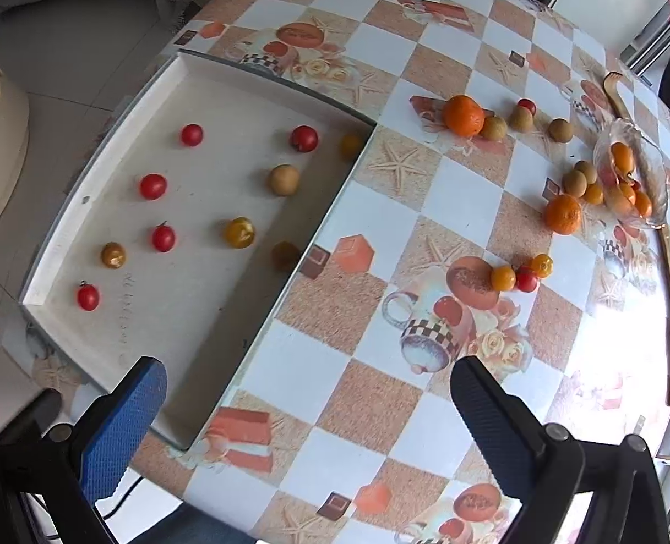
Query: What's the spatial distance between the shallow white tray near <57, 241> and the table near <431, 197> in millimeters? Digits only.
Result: 335
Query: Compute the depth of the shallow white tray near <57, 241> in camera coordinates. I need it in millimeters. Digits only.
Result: 228
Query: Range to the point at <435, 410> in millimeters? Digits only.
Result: 249
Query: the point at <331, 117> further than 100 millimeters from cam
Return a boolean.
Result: true
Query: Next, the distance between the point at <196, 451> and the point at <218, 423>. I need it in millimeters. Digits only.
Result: 33
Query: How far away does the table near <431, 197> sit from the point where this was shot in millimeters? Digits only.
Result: 273
